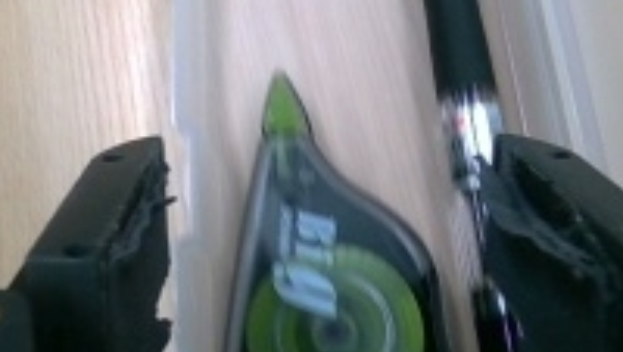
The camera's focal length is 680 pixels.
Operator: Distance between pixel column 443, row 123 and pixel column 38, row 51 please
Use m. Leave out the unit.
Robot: 0.096
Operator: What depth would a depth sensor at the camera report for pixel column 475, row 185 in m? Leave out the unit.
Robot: 0.128
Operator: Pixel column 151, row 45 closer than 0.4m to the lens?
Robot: Yes.
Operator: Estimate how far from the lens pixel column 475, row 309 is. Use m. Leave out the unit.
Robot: 0.123
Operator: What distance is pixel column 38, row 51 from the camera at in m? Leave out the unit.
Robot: 0.157
